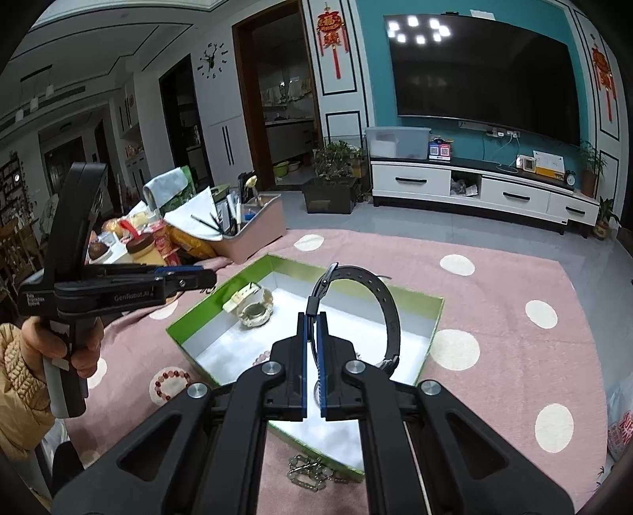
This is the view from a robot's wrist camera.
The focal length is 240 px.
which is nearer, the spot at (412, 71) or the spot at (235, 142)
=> The spot at (412, 71)
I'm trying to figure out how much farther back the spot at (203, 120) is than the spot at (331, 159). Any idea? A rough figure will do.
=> Roughly 0.6 meters
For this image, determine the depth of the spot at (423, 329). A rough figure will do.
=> Roughly 0.3 meters
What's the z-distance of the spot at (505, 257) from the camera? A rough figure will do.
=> Roughly 0.4 meters
